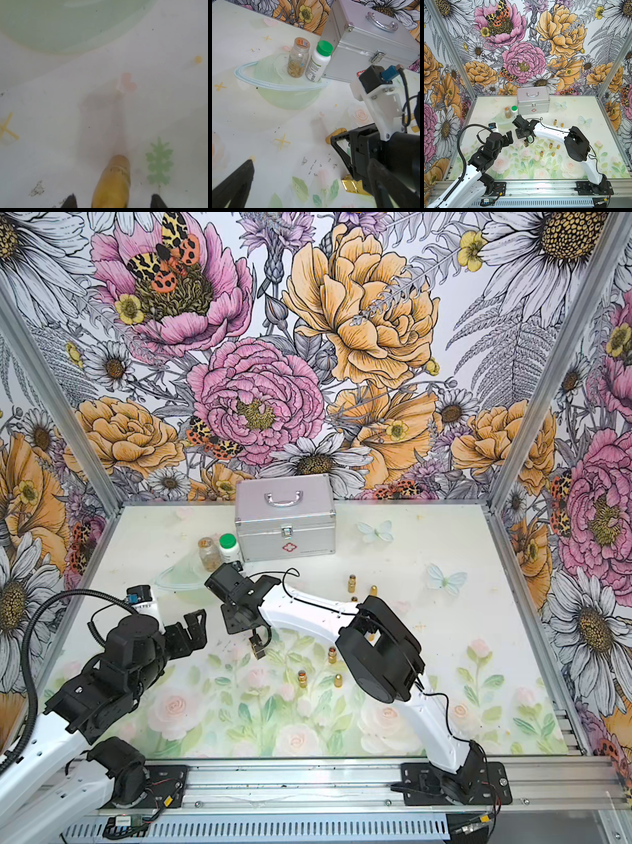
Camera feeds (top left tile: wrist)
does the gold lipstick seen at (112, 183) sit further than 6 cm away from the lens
yes

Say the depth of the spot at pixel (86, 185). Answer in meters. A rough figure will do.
Maybe 0.15 m.

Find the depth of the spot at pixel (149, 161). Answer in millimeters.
The spot at pixel (149, 161) sits about 139 mm away.

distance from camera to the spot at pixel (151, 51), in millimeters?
The spot at pixel (151, 51) sits about 143 mm away.

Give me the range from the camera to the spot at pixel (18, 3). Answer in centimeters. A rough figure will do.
17 cm from the camera.

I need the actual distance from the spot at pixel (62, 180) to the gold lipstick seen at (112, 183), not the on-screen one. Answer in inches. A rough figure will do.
Around 3 in.

